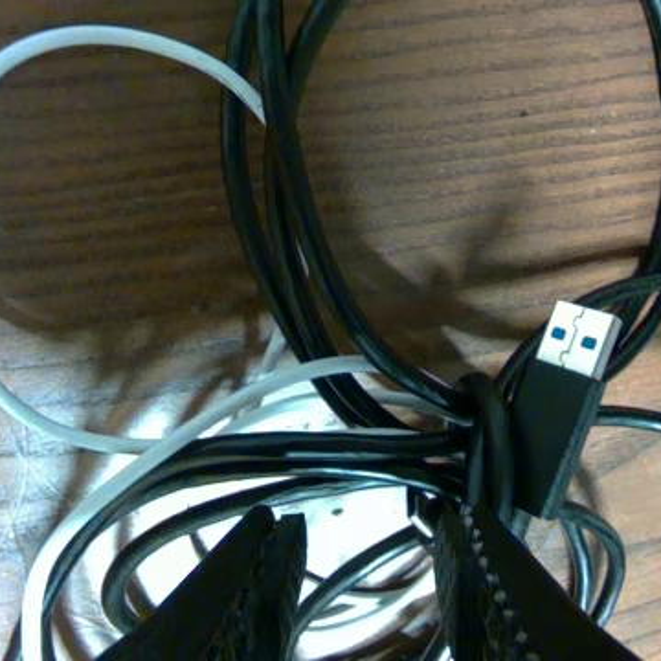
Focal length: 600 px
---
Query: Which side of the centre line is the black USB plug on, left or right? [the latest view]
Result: Right.
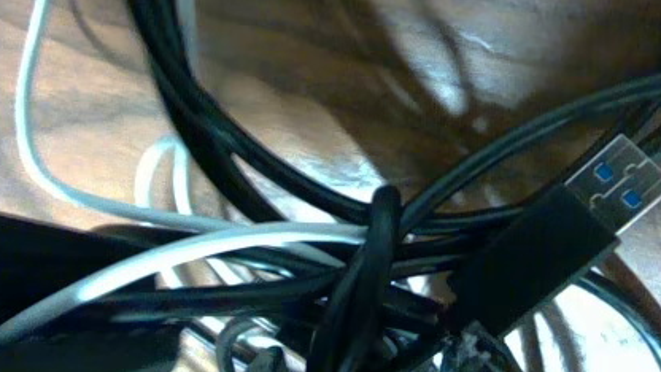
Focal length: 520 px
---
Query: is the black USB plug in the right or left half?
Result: Right.
